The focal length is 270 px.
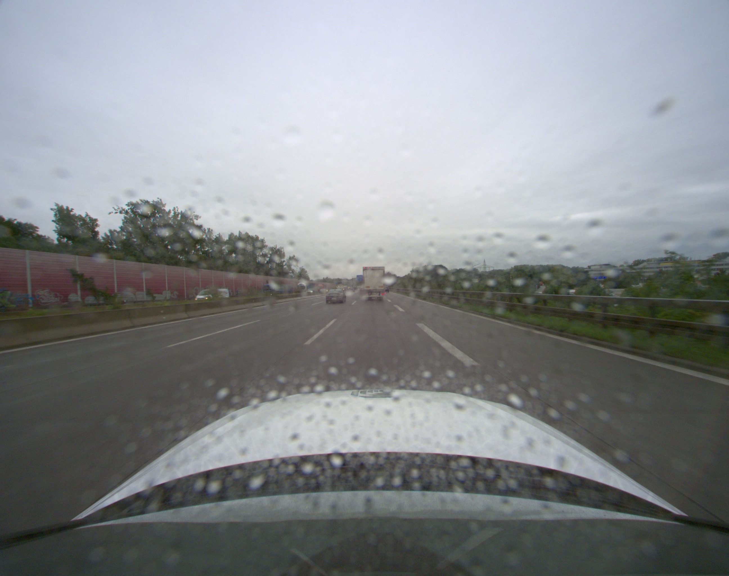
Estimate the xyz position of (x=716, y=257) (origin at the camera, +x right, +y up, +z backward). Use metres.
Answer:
(14.33, 1.16, -11.28)

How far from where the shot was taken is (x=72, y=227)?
69.5 meters

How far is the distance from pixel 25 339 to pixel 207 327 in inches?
192

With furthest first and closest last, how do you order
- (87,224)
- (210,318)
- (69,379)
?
(87,224) → (210,318) → (69,379)

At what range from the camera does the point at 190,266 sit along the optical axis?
56.8 metres

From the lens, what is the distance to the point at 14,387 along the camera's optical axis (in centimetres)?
447

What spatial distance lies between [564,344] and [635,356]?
140 centimetres

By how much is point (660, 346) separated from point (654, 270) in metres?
10.1

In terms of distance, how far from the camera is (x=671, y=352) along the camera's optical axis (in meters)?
5.46

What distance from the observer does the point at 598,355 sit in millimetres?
5803

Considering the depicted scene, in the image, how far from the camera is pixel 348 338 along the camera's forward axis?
27.0 ft

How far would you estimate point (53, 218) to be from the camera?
217ft

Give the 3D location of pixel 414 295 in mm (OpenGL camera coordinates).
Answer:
(6666, -1343, -40523)

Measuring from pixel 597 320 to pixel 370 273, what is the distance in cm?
2453

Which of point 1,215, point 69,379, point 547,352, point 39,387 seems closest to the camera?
point 39,387

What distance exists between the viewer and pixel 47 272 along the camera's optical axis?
26450 millimetres

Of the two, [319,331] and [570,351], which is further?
[319,331]

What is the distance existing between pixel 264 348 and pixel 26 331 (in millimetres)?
7691

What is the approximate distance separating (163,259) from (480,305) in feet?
168

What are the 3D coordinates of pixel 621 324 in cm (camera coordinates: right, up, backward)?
(634, -94, -687)

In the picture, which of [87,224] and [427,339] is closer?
[427,339]

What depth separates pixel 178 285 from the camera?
4390cm
